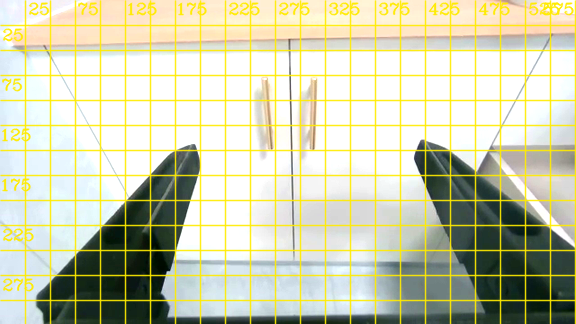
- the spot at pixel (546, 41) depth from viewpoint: 454 mm
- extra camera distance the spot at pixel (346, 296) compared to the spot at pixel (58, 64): 463 mm
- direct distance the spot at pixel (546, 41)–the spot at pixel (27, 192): 886 mm
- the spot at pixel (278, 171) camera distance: 658 mm
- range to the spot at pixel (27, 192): 497 mm
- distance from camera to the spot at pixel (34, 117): 505 mm
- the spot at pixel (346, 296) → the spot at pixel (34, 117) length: 934 mm
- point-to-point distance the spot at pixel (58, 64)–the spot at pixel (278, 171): 447 mm
